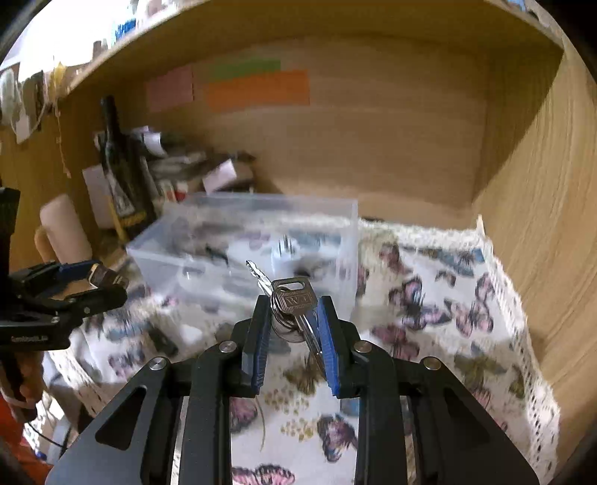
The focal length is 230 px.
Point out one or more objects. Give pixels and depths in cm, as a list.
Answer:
- box [261,200]: 32.6 cm

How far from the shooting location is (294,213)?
375 mm

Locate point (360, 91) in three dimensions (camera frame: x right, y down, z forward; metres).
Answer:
(0.108, -0.251, 0.297)

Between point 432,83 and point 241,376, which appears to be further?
point 432,83

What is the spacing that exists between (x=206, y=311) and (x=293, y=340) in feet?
0.534

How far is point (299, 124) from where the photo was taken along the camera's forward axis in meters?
0.358

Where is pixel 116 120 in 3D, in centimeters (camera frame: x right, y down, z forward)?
(-30.3, -21.9, 26.2)

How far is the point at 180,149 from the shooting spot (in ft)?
1.267

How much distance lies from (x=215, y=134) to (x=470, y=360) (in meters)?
0.538

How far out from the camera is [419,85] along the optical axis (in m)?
0.257

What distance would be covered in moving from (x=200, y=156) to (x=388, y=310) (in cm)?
39.3

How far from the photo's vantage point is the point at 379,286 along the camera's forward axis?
0.859ft

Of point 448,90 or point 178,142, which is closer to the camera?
point 448,90

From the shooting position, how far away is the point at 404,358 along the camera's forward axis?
0.601 feet

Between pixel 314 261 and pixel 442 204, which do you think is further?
pixel 442 204

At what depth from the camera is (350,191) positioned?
15.90 inches

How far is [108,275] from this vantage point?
6.00 inches

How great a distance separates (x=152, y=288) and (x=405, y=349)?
30.9 cm
